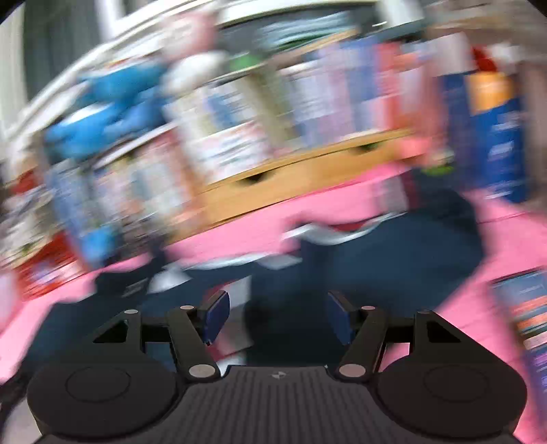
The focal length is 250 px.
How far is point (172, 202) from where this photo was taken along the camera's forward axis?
0.526 m

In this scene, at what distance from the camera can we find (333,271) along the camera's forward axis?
0.884 ft

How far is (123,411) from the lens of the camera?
1.44 inches

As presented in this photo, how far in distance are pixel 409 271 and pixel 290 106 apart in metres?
0.405

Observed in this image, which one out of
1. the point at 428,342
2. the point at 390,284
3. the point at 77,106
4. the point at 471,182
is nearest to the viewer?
the point at 428,342

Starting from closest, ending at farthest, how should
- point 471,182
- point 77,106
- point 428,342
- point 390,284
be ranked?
1. point 428,342
2. point 390,284
3. point 471,182
4. point 77,106

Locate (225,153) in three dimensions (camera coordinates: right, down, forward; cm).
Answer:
(-10.1, -15.9, 46.4)

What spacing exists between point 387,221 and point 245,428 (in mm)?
328

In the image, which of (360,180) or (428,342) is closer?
(428,342)

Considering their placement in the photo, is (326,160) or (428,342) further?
(326,160)

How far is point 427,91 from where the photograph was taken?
34.5 centimetres

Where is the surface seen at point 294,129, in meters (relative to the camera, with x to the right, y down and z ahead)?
(0.033, -0.224, 0.503)

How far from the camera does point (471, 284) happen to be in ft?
0.608

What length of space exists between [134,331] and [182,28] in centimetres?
61.9

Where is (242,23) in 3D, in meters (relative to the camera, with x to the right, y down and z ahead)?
(-0.093, -0.564, 0.495)

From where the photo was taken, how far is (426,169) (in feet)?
1.245

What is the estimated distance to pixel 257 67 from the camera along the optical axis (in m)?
0.451

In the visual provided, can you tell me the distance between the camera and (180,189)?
512 millimetres

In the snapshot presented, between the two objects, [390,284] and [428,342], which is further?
[390,284]

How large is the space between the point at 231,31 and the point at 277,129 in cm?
33.0

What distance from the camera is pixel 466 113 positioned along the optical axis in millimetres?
255

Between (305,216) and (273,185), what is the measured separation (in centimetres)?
11.1

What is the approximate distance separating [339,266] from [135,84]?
1.723ft
